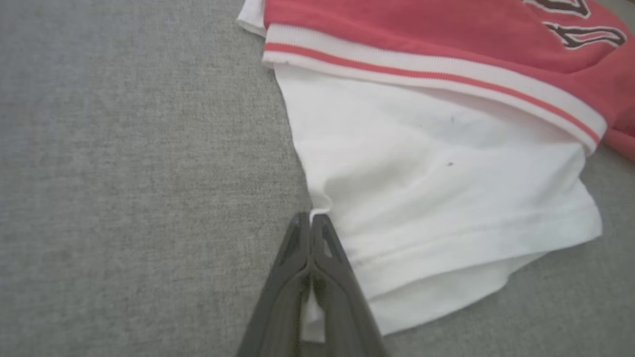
Prompt: How far is the garment at (432, 166) from where the picture was taken? Tell me briefly.
Response: Roughly 11.6cm.

Prompt: Depth reading at the spot at (355, 23)? Tell me briefly.
Response: 12.7cm, roughly.

Prompt: What distance is the spot at (292, 13) from the camera at? Tell me briefly.
Response: It's 12.0cm away.

